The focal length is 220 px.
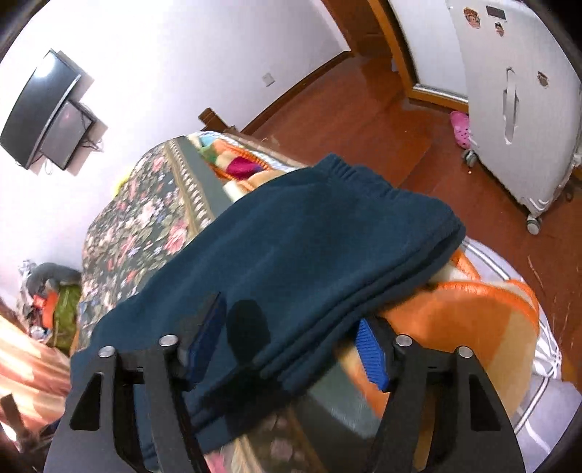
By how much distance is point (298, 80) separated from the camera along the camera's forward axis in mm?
1491

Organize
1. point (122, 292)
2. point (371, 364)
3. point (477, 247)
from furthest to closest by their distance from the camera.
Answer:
point (122, 292) → point (477, 247) → point (371, 364)

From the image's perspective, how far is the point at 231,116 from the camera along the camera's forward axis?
1.42 meters

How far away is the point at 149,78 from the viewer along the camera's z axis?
93.6cm

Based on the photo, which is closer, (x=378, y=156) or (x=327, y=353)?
(x=327, y=353)

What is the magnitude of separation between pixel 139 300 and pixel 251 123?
163.9 cm

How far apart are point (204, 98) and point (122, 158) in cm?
69.5

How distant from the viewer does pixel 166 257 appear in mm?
258

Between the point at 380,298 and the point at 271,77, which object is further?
the point at 271,77

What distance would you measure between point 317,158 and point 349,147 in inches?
6.57

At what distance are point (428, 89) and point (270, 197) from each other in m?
1.10

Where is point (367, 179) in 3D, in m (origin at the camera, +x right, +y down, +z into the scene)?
(0.067, -0.052, 0.169)

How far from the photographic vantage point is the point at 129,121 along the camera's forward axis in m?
1.03

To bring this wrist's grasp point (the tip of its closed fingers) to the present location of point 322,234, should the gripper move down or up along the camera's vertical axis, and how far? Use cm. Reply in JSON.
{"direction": "up", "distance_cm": 4.2}

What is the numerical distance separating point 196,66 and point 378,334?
167.5cm

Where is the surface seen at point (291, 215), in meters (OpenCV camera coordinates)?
(0.005, -0.020, 0.160)

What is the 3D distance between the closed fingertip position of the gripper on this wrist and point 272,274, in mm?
20

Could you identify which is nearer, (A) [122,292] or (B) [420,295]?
(B) [420,295]

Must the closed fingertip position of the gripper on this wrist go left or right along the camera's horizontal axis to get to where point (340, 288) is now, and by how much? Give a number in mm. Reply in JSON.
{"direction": "right", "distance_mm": 26}

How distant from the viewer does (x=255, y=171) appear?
0.29 m

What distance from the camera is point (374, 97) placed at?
1.02 m

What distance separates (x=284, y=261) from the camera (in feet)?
0.45

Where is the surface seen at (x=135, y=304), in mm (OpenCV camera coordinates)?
(-144, 60, 175)

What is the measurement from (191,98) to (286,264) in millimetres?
1570

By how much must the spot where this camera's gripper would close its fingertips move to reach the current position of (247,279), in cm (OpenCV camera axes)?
(-2.5, -1.3, 0.9)

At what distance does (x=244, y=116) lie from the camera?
1.47m

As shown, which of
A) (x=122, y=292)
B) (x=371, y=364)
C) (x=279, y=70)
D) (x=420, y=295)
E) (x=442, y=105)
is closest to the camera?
(x=371, y=364)
